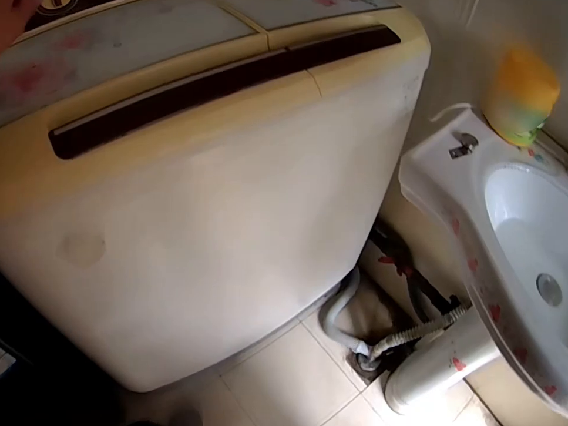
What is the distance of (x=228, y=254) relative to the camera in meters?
0.519

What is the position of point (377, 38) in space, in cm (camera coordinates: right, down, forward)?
(15.8, -25.8, 49.5)

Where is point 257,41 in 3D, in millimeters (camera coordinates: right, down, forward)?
(-22, -213, 417)

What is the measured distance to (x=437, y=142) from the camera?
491 millimetres

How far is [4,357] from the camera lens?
1.138 feet

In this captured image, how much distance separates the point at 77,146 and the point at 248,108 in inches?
7.18

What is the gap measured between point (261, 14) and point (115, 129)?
11.36 inches

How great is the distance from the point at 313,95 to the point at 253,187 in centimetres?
13.5

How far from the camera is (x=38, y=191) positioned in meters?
0.280

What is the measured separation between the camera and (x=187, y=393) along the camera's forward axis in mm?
932

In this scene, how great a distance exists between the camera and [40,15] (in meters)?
0.430

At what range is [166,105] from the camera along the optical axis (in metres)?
0.342

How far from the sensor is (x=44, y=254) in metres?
0.320

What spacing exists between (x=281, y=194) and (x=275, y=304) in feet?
1.172

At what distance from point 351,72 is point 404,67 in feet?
0.473

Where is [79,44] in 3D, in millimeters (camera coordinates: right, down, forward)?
(-252, -228, 379)

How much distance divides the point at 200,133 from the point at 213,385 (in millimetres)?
841

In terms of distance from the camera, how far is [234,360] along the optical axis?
1000 millimetres
